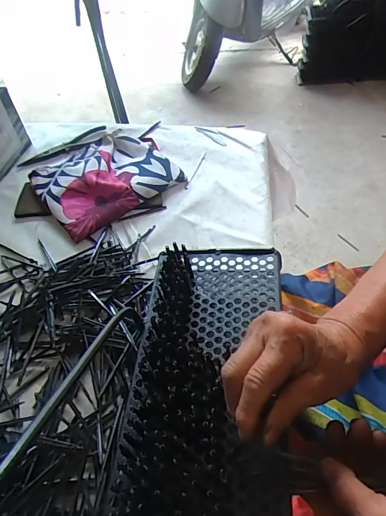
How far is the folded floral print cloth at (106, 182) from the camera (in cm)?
66.8
